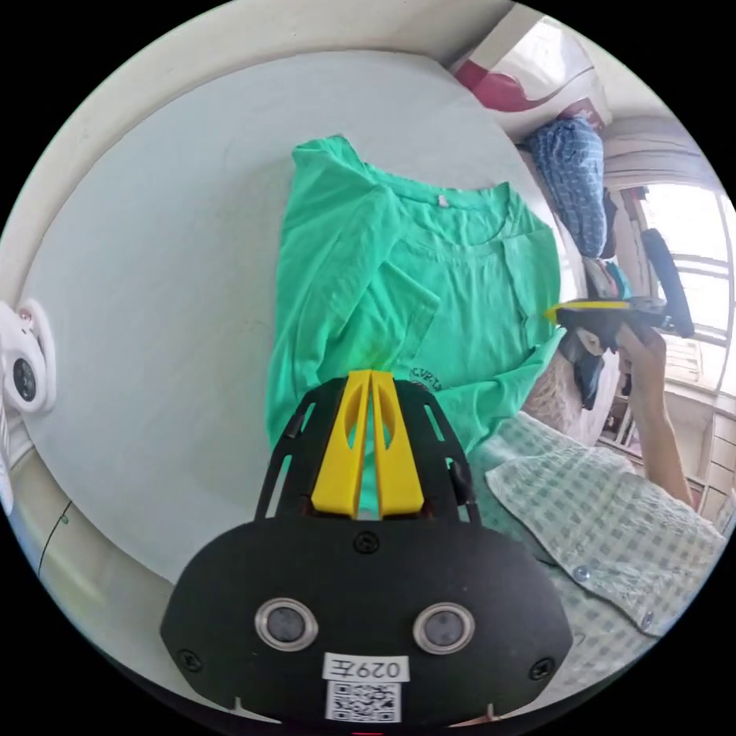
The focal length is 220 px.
Q: How far is the spot at column 400, row 283 from where the picture was taken?
Options: 420 millimeters | 194 millimeters
A: 194 millimeters
Q: How far apart, point to point, are the spot at column 259, row 399 and the spot at column 532, row 330?
Options: 355 millimeters | 141 millimeters | 224 millimeters | 89 millimeters
A: 355 millimeters
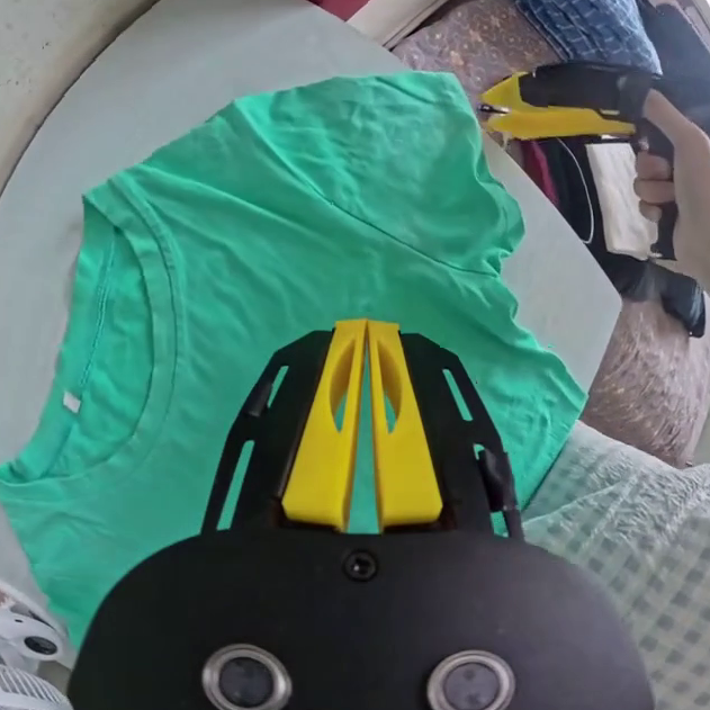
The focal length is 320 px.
Q: How far is the spot at column 327, row 113 from where the picture was taken?
Options: 180 millimeters | 700 millimeters | 355 millimeters | 1379 millimeters
A: 180 millimeters
Q: How far apart, point to point, are the spot at column 576, row 454 and the spot at column 249, row 208?
Options: 615 millimeters | 407 millimeters
A: 407 millimeters
